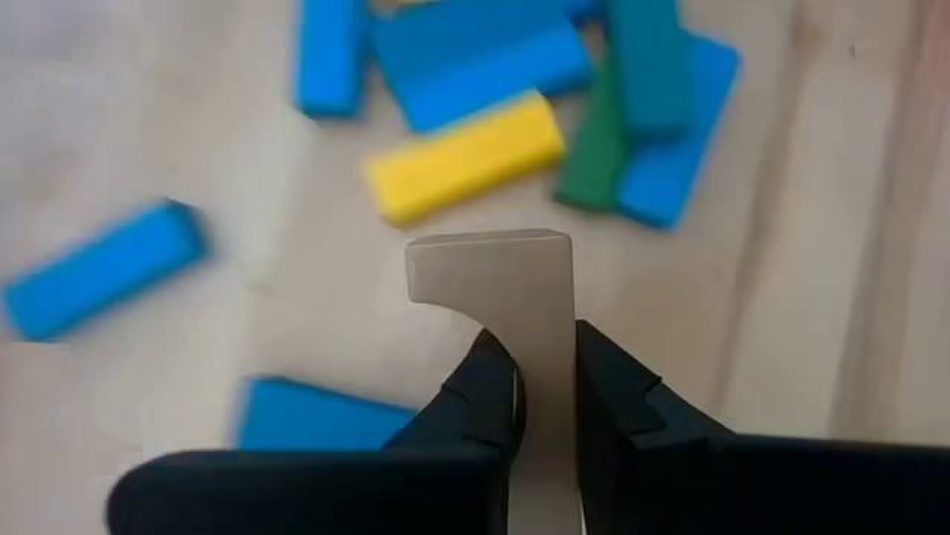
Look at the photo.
Q1. Is the robot's tool lined up with the yellow bar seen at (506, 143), allowing 2 centimeters of error?
A1. No

Q2. How far must I translate sideways so my jaws align with the green block seen at (595, 162)? Reply in plain English.
A2. To line the gripper up with the green block seen at (595, 162), it needs to move 3.4 centimeters to the right.

Q3. How far past the fingertips, in the pointing direction, is the yellow bar? Reply in plain English.
A3. The forward offset of the yellow bar from the gripper's fingertips along the gripper's axis is 9.3 centimeters.

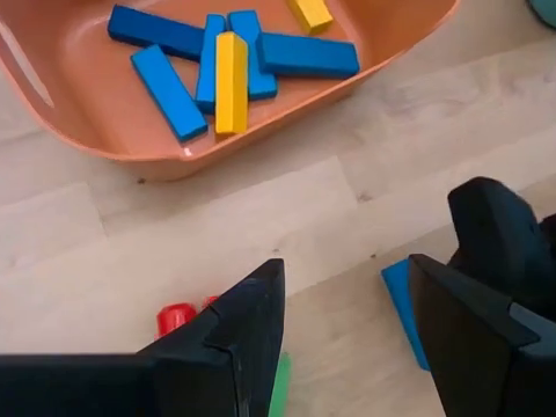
Q4. Is the robot's tool lined up with the yellow bar seen at (231, 74), allowing 4.1 centimeters of error?
A4. No

Q5. How far must I translate sideways so my jaws align with the orange bin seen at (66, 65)? Reply in plain English.
A5. To line the gripper up with the orange bin, it needs to move 19.0 centimeters to the left.

Q6. How far past the fingertips, in the pointing direction, is the yellow bar seen at (231, 74)? Reply in plain English.
A6. The forward offset of the yellow bar seen at (231, 74) from the gripper's fingertips along the gripper's axis is 20.2 centimeters.

